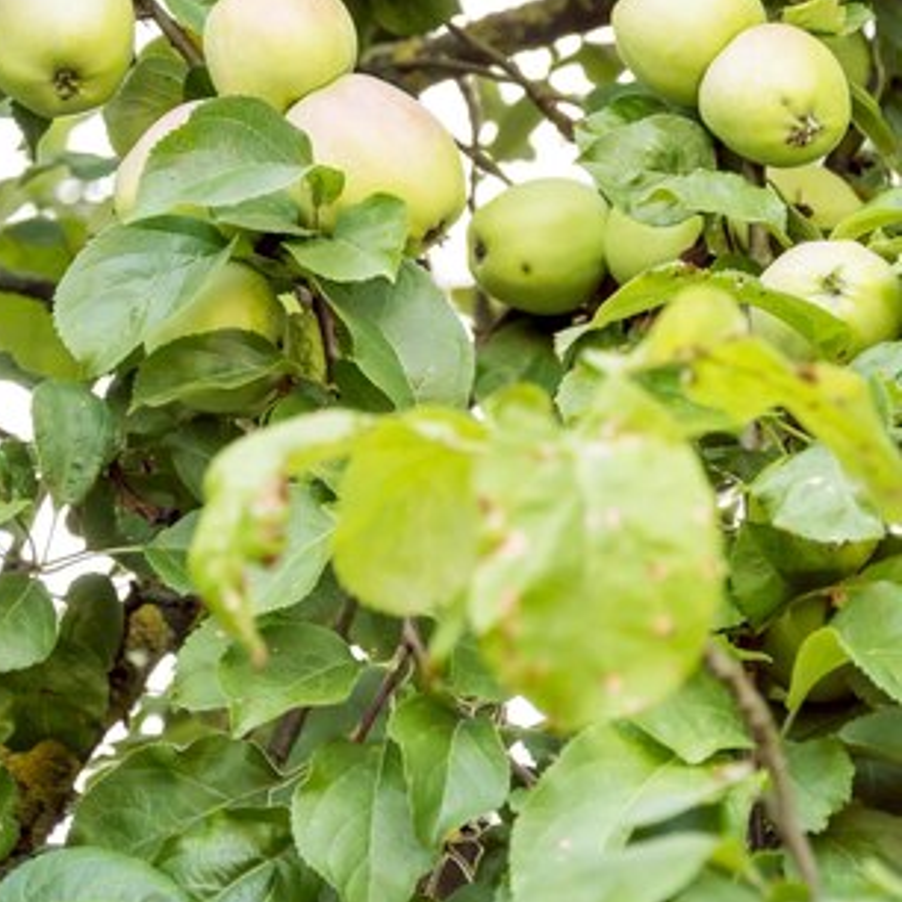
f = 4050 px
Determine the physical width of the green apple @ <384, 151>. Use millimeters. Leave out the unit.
70

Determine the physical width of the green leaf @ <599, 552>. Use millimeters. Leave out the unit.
61

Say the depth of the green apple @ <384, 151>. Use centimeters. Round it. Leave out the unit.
148

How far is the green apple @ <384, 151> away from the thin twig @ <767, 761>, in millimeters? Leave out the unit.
374

